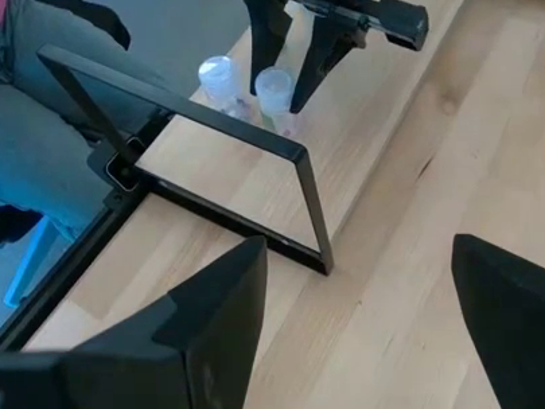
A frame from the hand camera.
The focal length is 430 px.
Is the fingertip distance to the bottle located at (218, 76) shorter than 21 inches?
Yes.
